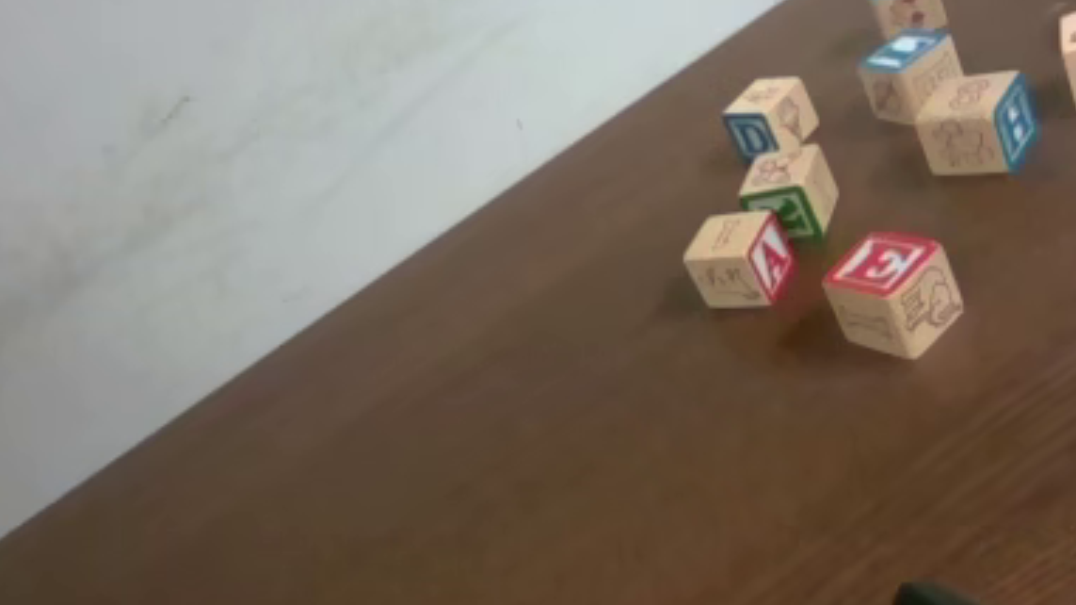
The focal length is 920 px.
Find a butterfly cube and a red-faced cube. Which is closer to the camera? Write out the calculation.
Butterfly cube: pixel (893, 286), depth ≈ 31.0 cm
Red-faced cube: pixel (735, 258), depth ≈ 37.6 cm
Depths: 31.0 < 37.6
Closer to the camera: butterfly cube
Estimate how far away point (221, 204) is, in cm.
60.0
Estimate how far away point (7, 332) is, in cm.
60.1
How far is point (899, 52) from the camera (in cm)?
42.5
